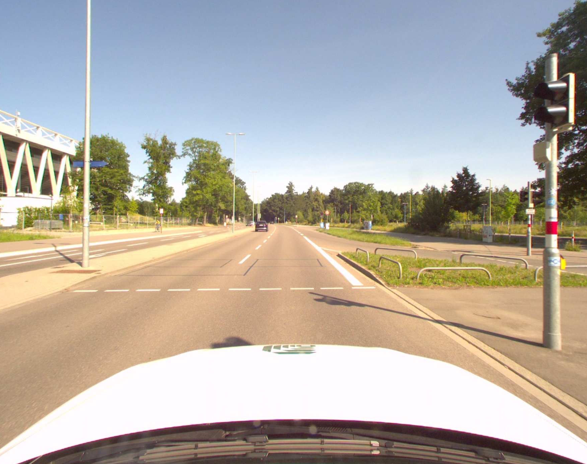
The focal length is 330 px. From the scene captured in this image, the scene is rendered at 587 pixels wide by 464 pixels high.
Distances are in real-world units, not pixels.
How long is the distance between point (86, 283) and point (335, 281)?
639 centimetres

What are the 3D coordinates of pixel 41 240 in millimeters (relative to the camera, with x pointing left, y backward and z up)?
(19037, -24053, -594)

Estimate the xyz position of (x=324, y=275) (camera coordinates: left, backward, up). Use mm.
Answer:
(-855, -9283, -1206)

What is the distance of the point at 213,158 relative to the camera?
251 ft

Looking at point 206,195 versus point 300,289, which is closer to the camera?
point 300,289

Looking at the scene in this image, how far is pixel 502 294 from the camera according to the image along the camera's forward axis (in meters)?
6.86

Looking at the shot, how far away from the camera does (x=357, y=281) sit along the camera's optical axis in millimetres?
8336

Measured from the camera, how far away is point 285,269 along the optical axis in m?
10.4

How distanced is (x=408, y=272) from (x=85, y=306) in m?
7.60

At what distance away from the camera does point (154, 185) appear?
6977 cm

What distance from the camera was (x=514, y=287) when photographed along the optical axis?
7621 millimetres

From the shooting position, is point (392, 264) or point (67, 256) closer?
point (392, 264)

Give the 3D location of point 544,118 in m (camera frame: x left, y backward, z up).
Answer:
(-2.91, -3.83, 1.31)

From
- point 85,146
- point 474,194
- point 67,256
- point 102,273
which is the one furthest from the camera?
point 474,194

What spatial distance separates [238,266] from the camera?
36.8 feet

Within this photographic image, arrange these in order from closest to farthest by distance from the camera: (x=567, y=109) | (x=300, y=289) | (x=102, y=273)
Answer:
(x=567, y=109) → (x=300, y=289) → (x=102, y=273)

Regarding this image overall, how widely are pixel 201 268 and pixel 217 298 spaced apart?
467 cm

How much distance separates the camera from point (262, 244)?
845 inches

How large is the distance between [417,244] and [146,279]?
59.0ft

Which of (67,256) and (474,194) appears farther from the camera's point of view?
(474,194)

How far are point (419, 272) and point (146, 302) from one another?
6.76 metres

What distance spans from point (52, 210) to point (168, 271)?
41779 millimetres

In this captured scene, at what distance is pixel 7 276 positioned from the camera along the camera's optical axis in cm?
870
